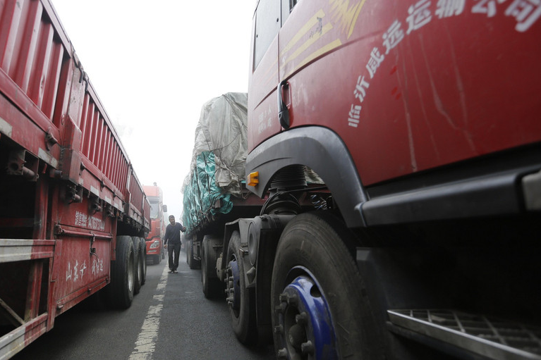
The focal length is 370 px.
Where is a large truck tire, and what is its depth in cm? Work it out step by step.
Pixel: (240, 294)
Edge pixels: (232, 234), (247, 344)
Span in the image = √((247 − 232)² + (344 − 234)²) = 111 px
Real span ≈ 110.7 cm
Distance = focal length × real span ÷ span in the image = 370 × 110.7 ÷ 111 = 369.0 cm
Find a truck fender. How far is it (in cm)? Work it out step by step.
Pixel: (259, 260)
Edge pixels: (256, 216), (262, 342)
Span in the image = √((262 − 256)² + (342 − 216)²) = 126 px
Real span ≈ 99.5 cm
Distance = focal length × real span ÷ span in the image = 370 × 99.5 ÷ 126 = 292.2 cm
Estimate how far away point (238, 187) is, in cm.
485.8
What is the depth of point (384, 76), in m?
1.80
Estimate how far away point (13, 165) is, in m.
2.39
